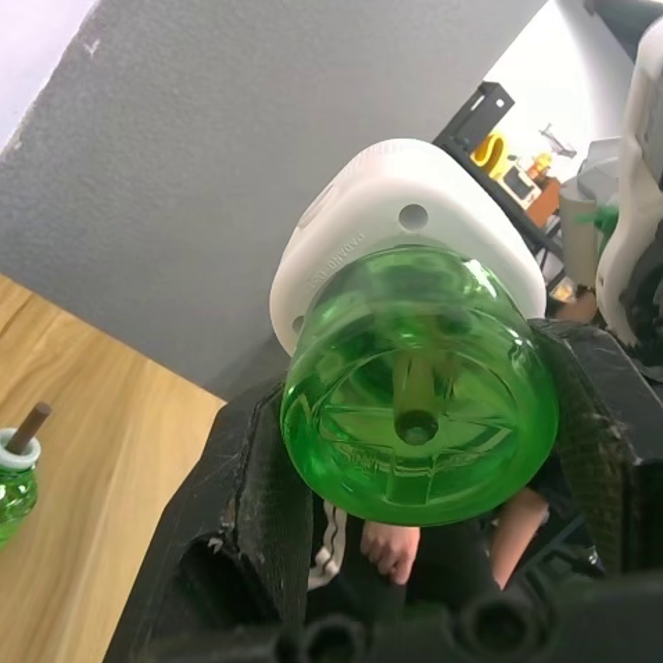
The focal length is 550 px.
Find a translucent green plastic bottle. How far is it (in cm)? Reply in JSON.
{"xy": [419, 401], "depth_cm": 8.5}
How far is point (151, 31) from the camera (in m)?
0.574
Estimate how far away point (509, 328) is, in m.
0.082
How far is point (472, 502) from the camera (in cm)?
9.0
